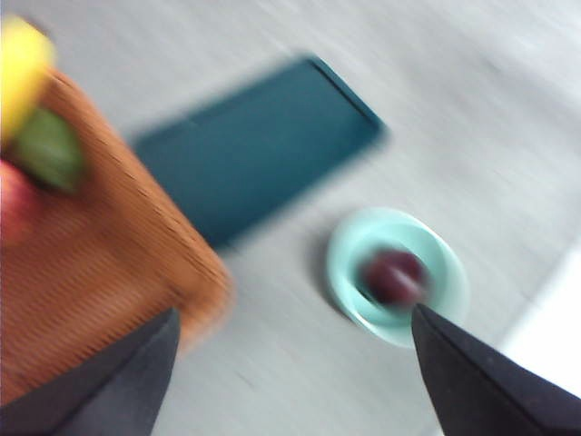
- Please provide the x, y, z coordinates, in centimeters, of the banana in a frame centered at the closed fingertips of the gripper and aligned with the camera (x right, y down, z forward).
= [-21.7, -16.5, 20.7]
- Give the coordinates of the dark maroon plum relative to where the fingertips meet when the gripper is closed, in centimeters, camera axes x right, y down, z forward.
= [8.7, 2.4, 25.2]
